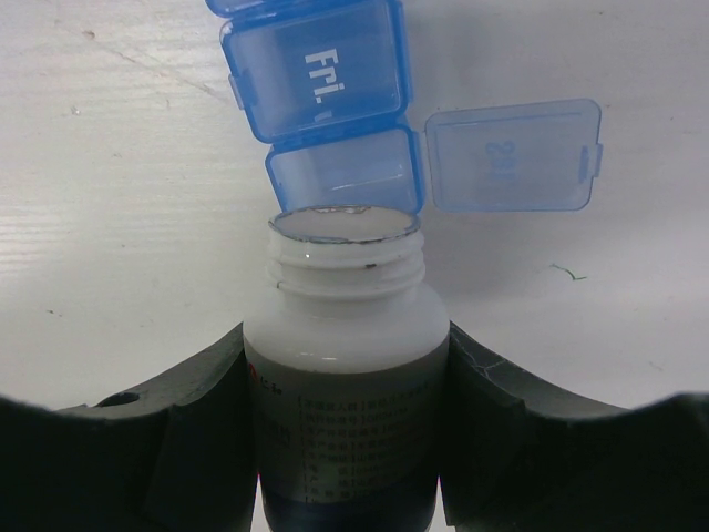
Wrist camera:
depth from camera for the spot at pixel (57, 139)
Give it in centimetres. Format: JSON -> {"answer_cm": 12.6}
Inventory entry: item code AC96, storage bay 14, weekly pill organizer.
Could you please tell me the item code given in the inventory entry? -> Item code AC96
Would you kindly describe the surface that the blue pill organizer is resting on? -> It is resting on a whitish surface with some scratches and small marks.
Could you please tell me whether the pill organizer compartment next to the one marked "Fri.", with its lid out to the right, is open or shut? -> That compartment is open.
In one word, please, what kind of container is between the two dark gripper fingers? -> Bottle
